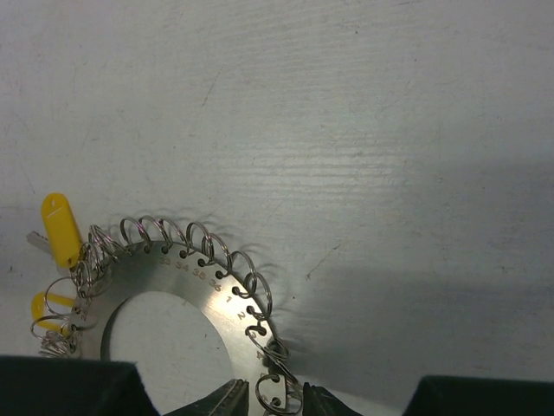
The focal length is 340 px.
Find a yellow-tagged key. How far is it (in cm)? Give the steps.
Position in the image: (58, 220)
Endpoints: (52, 194), (71, 266)
Span in pixels = √((71 - 52)² + (266 - 194)²) = 74 px
Real span ≈ 4.5 cm
Depth = focal length · real span / span in pixels = 340 · 4.5 / 74 = 20.7 cm
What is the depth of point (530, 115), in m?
0.114
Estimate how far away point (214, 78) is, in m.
0.156
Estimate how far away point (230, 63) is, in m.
0.152
